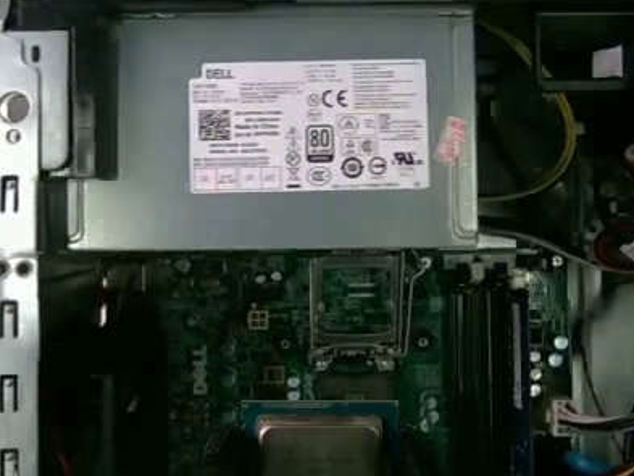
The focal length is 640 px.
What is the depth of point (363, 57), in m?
0.208
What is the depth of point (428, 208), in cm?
20.8
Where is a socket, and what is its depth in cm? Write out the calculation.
Position in the image: (352, 305)
Edges: (310, 301), (402, 301)
Apparent size = 402 - 310 = 92 px
Physical size ≈ 5.0 cm
Depth = focal length × physical size / apparent size = 640 × 5.0 / 92 = 34.8 cm
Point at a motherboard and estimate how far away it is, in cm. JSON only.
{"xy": [205, 339], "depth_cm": 34.6}
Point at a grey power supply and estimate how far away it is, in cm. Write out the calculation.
Position in the image: (270, 128)
Edges: (119, 129), (474, 126)
Apparent size = √((474 - 119)² + (129 - 126)²) = 355 px
Physical size ≈ 11.6 cm
Depth = focal length × physical size / apparent size = 640 × 11.6 / 355 = 20.9 cm
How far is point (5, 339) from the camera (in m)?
0.190
